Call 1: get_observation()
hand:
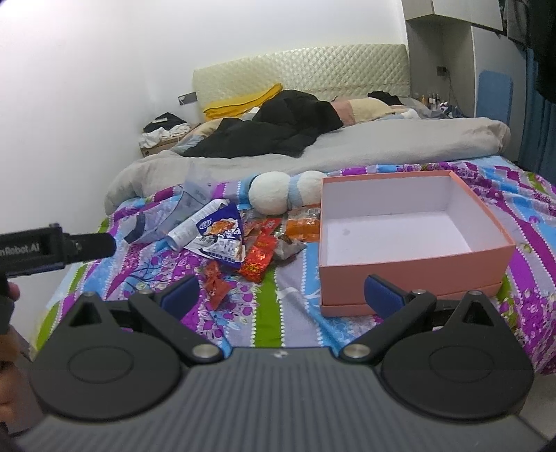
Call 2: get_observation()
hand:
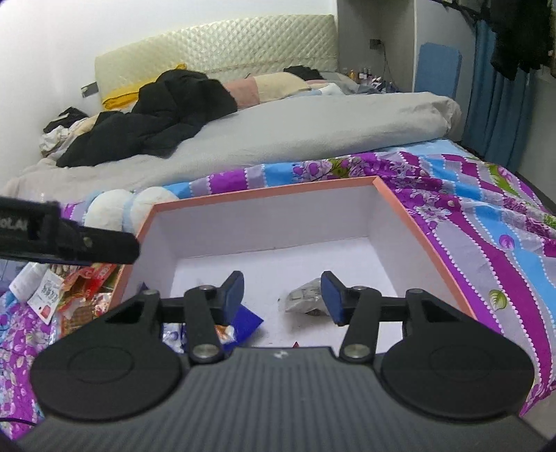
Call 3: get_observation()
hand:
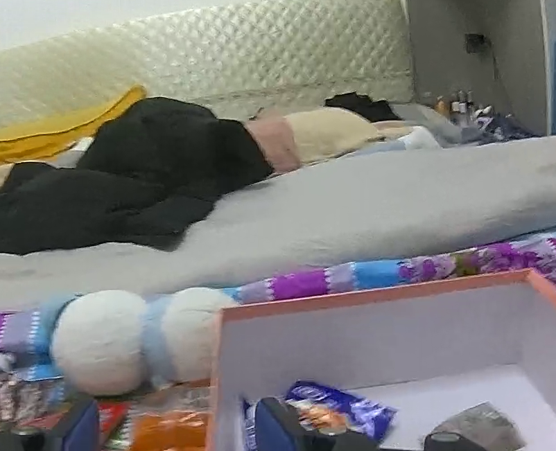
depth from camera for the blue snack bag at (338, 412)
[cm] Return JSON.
{"answer_cm": 47.4}
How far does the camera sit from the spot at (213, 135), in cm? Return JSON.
{"answer_cm": 101.1}
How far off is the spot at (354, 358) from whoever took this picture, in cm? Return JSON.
{"answer_cm": 51.7}
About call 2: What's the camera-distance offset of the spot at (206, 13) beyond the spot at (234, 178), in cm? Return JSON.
{"answer_cm": 84.9}
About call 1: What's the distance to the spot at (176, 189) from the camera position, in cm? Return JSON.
{"answer_cm": 85.3}
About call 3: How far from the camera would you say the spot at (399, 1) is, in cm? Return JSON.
{"answer_cm": 201.9}
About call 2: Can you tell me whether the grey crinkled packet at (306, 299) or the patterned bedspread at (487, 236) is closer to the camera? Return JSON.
{"answer": "grey crinkled packet"}
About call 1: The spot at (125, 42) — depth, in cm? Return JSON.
{"answer_cm": 150.6}
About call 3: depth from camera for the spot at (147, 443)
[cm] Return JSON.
{"answer_cm": 44.4}
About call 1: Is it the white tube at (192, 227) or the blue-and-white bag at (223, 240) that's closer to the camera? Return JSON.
{"answer": "blue-and-white bag"}
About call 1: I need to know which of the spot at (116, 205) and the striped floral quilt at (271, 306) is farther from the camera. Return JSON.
{"answer": "spot at (116, 205)"}
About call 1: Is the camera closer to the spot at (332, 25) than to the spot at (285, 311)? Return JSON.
{"answer": false}
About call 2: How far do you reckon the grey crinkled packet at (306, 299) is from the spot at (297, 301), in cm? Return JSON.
{"answer_cm": 1.0}
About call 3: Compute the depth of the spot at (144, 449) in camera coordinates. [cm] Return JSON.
{"answer_cm": 44.2}
